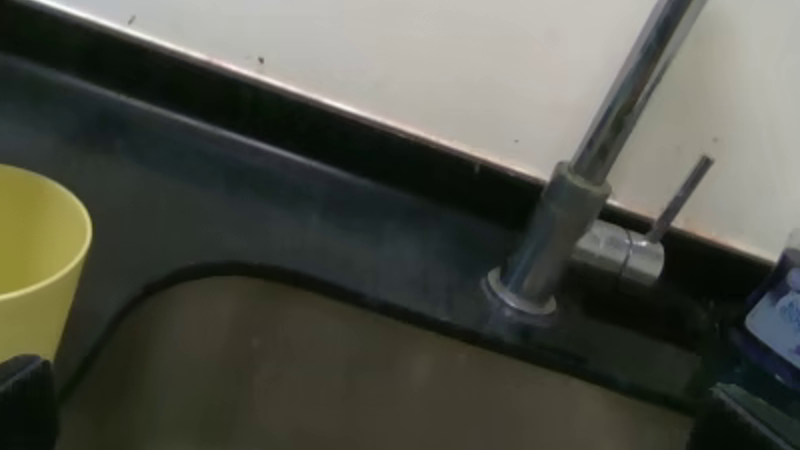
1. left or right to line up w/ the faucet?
For alignment with the faucet, the direction of travel is right.
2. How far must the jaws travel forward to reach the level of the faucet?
To be level with the faucet, the gripper must still advance 27.4 centimeters.
